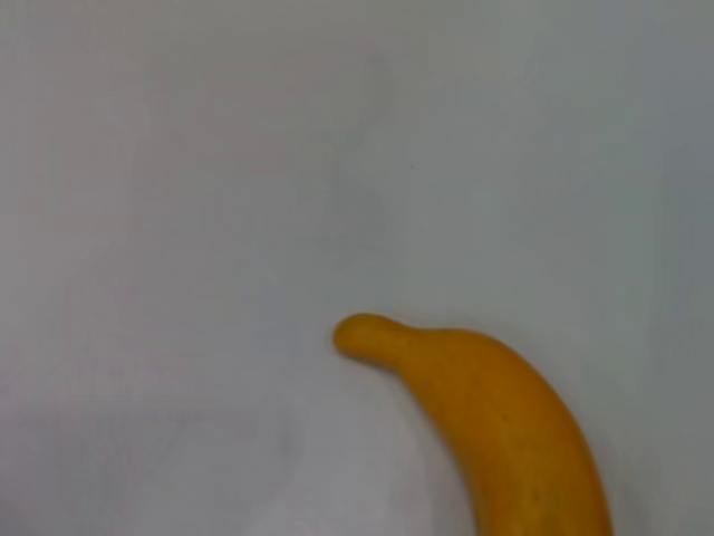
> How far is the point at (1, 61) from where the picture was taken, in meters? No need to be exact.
0.31 m
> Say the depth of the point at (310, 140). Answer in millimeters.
280 mm
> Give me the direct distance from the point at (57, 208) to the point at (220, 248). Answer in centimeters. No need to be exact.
7 cm
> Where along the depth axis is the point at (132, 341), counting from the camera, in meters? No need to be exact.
0.24 m
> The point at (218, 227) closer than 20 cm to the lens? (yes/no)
No
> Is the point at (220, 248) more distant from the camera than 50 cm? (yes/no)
No
